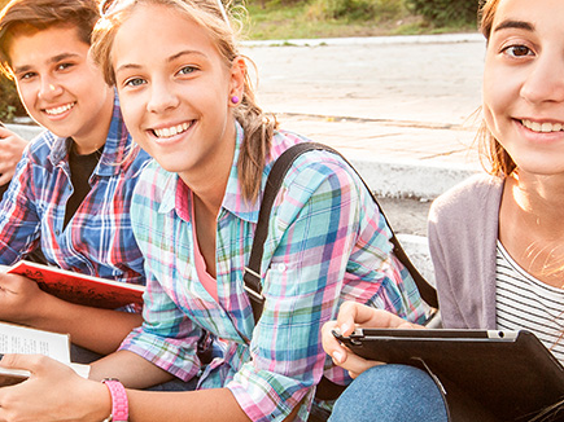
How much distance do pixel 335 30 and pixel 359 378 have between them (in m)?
15.9

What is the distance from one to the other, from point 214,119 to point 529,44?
0.71 meters

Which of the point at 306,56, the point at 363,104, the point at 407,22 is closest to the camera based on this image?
the point at 363,104

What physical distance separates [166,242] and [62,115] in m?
0.67

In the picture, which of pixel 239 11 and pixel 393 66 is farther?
pixel 393 66

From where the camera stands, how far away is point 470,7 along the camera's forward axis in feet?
53.4

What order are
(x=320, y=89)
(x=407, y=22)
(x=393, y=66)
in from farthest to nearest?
(x=407, y=22) → (x=393, y=66) → (x=320, y=89)

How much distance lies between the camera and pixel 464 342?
1321mm

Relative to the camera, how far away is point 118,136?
2359 millimetres

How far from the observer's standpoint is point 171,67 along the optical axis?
1.82m

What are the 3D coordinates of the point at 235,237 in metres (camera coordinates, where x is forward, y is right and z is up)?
(1.84, -0.11, -0.06)

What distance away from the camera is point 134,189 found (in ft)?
7.16

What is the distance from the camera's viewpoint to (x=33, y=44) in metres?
2.31

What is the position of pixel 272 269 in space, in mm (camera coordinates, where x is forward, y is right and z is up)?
(1752, -23, -133)

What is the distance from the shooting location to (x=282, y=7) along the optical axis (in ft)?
71.7

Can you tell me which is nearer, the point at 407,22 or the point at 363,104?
the point at 363,104

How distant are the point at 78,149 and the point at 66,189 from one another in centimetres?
16

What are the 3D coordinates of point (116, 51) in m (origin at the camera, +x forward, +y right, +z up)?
(1.88, -0.42, 0.40)

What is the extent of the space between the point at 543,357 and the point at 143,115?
1035 mm

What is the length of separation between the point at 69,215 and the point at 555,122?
1488mm

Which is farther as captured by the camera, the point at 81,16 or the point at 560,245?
the point at 81,16

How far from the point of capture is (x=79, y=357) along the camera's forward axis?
2.20m

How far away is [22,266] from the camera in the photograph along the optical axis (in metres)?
2.04
